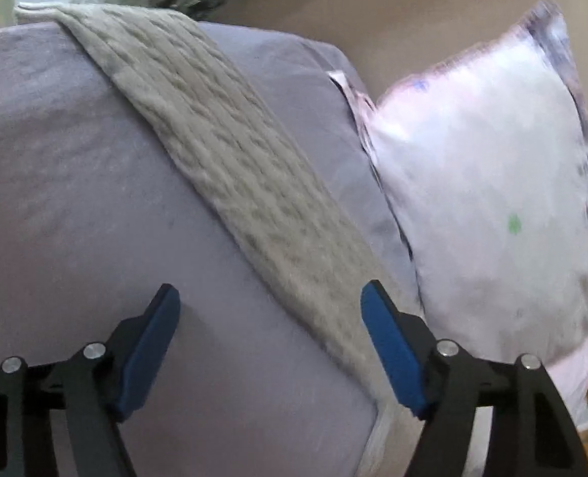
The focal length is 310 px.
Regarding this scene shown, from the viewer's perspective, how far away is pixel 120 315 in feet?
0.344

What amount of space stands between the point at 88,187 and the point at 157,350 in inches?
2.75

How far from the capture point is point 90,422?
4.9cm

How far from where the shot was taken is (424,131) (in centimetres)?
33.9

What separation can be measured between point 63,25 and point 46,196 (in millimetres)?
96

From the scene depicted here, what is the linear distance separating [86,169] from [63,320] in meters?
0.061

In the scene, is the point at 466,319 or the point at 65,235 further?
the point at 466,319

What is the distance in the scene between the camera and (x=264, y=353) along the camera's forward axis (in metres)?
0.163

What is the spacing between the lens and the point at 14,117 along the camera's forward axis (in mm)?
79

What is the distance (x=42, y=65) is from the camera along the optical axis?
8.9 cm

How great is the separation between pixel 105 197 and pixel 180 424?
10.1 centimetres

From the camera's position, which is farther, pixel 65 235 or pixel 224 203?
pixel 224 203

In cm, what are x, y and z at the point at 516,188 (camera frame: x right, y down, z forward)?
(27.1, -5.4, 30.6)

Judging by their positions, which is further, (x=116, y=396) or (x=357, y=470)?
(x=357, y=470)

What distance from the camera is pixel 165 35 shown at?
0.488 ft

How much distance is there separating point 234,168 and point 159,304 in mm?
94

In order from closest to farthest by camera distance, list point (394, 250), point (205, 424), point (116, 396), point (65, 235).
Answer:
point (116, 396) → point (65, 235) → point (205, 424) → point (394, 250)

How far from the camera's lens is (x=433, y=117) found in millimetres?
333

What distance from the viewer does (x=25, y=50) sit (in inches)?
3.21

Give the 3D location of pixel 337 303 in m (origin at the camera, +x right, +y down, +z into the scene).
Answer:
(0.030, 0.045, 0.215)

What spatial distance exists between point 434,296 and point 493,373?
0.326 m

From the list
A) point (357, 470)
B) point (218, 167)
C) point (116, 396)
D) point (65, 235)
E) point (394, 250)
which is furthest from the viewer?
point (394, 250)

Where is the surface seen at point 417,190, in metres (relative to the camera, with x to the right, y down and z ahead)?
(0.148, -0.055, 0.351)
